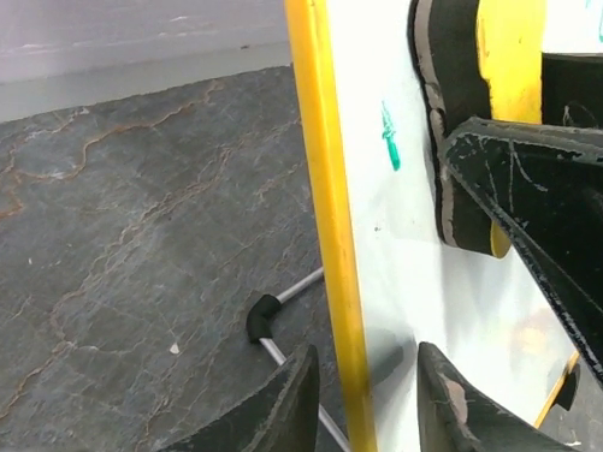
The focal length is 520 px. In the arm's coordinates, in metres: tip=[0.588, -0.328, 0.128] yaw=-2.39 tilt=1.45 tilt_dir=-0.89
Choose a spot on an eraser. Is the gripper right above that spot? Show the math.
Eraser: at (512, 60)
Spot straight below the gripper: (366, 354)
Offset right in the image ≈ -0.004 m
Offset up in the image ≈ 0.047 m
Image right, in the arm's axes = (cos(yaw), sin(yaw)) = (cos(-2.39), sin(-2.39)) = (-0.731, -0.683)
Image up, in the arm's axes = (-sin(yaw), cos(yaw)) = (0.683, -0.731)
Move = offset right * image right + offset up * image up = -0.004 * (-0.731, -0.683) + 0.047 * (0.683, -0.731) = (0.035, -0.032) m
Target = tip + move = (0.588, -0.328) + (0.035, -0.032) = (0.623, -0.360) m
Length of the move = sqrt(0.035^2 + (-0.032)^2) = 0.047 m
Lined up (within 0.02 m)? 0.047 >= 0.02, so no
